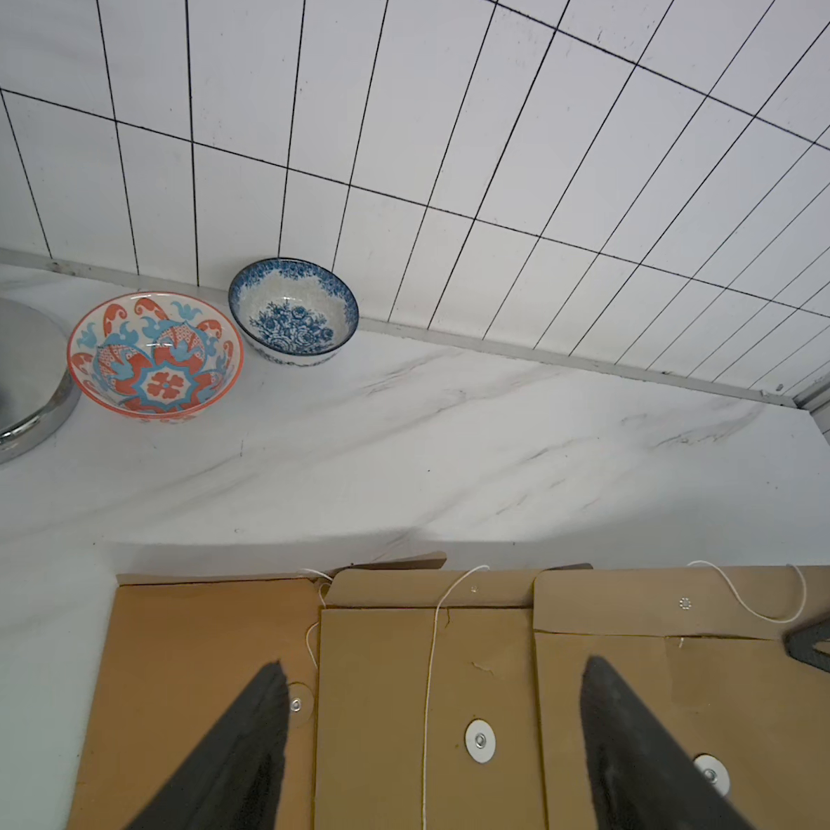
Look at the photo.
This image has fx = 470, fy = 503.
Q1. From the wrist cam's point of view, where is the small white washer near (x=478, y=732) relative to the gripper's aim, horizontally and vertically?
A1. 4.5 centimeters right, then 25.7 centimeters down

Q2. How far in the gripper's pointing direction does the small white washer near (x=478, y=732) lie beyond the fingertips?
A2. approx. 14.2 centimeters

